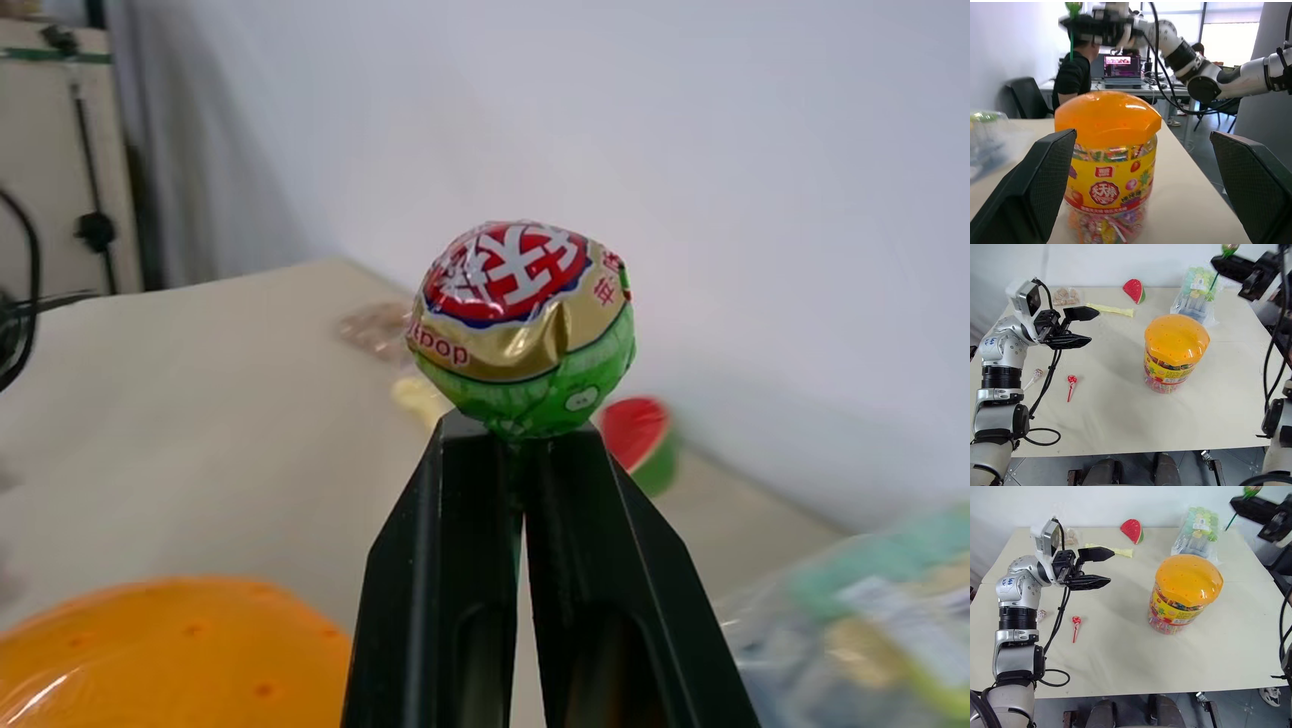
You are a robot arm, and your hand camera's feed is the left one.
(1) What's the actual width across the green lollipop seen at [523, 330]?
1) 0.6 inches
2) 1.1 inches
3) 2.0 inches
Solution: 2
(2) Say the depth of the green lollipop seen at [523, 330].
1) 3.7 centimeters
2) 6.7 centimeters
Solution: 2
